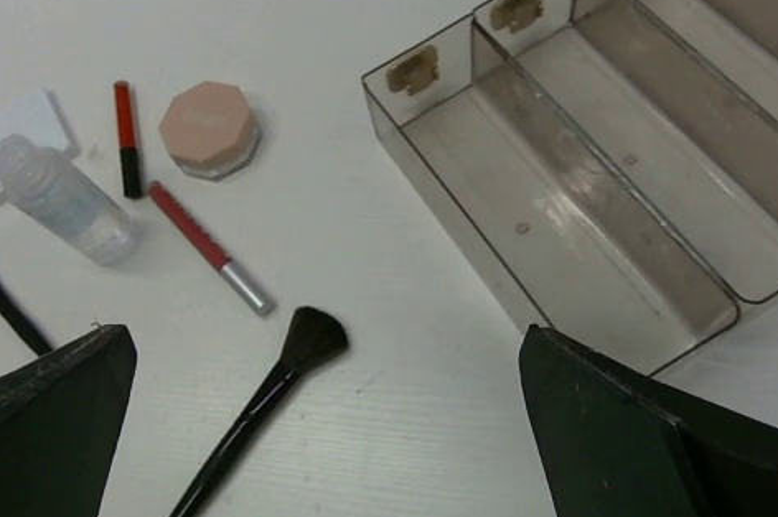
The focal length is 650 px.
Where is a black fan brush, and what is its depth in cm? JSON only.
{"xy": [315, 341], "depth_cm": 38.4}
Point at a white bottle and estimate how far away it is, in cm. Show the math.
Position in the image: (43, 185)
Edge pixels: (43, 226), (82, 172)
Size in pixels = √((82 − 43)² + (226 − 172)²) = 67 px
Real size ≈ 4.0 cm
Depth = focal length × real size / size in pixels = 650 × 4.0 / 67 = 38.8 cm
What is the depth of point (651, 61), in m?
0.41
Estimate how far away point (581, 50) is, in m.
0.43
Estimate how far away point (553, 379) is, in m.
0.13
